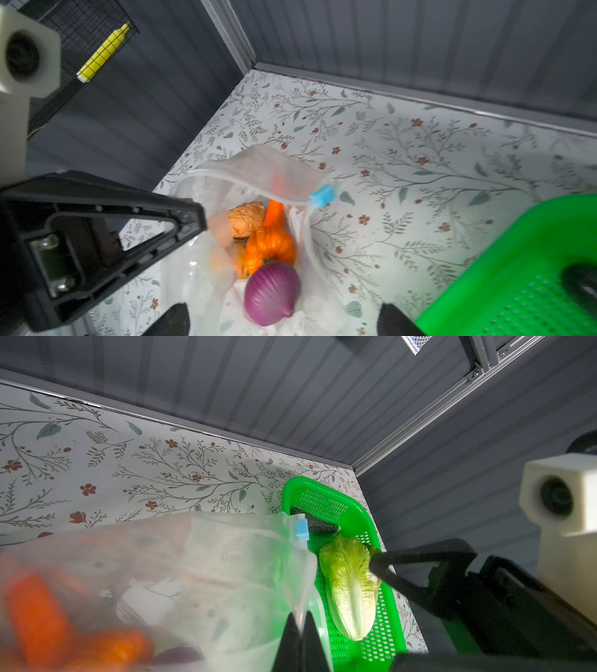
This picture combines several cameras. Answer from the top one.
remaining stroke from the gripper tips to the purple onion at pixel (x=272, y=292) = 12 cm
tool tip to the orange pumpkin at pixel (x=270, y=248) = 23 cm
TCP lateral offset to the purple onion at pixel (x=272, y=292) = left by 1 cm
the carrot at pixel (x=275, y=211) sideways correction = left by 1 cm
